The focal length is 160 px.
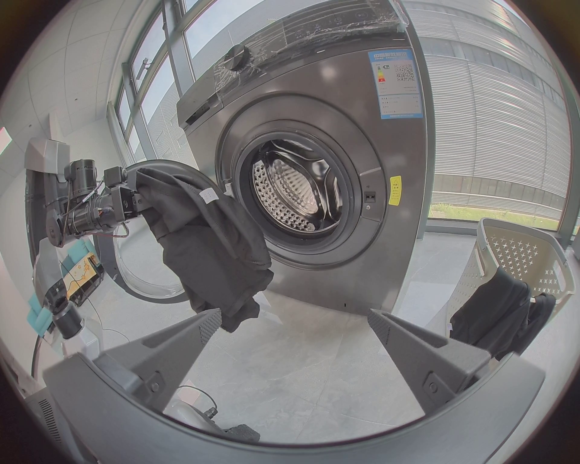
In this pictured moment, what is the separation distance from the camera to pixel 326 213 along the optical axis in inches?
27.40

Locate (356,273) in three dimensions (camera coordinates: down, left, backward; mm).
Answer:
(116, -179, -405)

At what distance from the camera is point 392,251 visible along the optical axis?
0.316 m

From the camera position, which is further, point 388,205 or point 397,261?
point 397,261

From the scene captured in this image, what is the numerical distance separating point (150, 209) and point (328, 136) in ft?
1.077

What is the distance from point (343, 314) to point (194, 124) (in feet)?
2.677

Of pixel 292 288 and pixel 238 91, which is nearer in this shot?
pixel 238 91

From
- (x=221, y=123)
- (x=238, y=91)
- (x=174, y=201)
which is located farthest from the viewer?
(x=221, y=123)

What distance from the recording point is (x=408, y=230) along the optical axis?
0.272 meters

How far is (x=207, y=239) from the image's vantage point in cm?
25.7

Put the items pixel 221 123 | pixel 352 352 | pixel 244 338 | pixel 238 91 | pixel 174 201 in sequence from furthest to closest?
pixel 244 338
pixel 352 352
pixel 221 123
pixel 238 91
pixel 174 201

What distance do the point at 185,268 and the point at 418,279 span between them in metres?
0.836

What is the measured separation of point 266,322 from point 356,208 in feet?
1.891

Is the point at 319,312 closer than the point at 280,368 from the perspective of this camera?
No

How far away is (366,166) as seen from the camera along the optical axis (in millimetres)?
253

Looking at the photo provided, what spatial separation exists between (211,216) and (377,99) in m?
0.311

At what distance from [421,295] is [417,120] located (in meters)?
0.648

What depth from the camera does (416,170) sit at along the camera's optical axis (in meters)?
0.208

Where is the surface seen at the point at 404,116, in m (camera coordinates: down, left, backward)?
(-0.174, -0.169, -0.171)

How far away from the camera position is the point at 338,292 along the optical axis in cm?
48.8

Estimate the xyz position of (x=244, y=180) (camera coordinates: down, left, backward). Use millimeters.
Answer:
(-149, 135, -432)

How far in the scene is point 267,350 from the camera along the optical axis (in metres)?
0.500

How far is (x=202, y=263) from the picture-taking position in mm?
257
